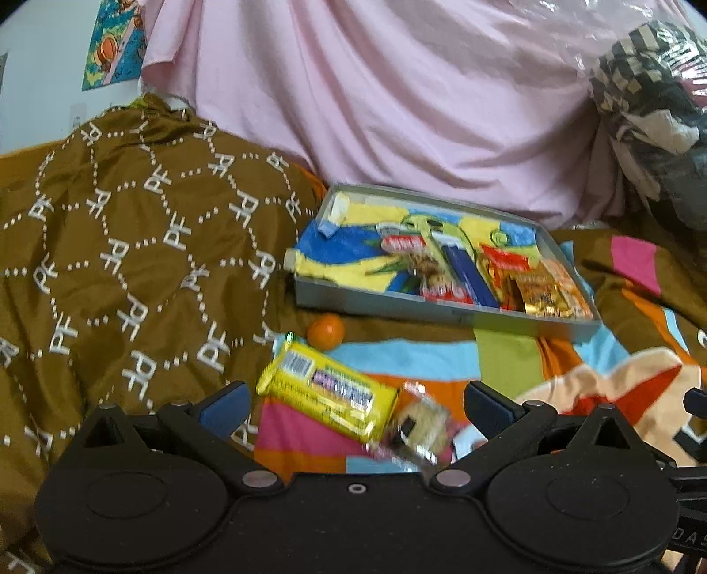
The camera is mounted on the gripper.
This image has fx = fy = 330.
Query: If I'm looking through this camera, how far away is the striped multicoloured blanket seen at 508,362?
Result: 0.304m
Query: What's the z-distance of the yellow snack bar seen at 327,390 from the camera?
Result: 0.254m
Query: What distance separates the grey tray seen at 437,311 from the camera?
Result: 0.311m
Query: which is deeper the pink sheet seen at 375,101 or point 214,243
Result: the pink sheet seen at 375,101
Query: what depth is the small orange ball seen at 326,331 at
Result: 0.299m
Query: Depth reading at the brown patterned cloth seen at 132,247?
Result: 0.255m
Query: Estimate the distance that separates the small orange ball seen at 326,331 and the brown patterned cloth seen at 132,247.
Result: 0.204m
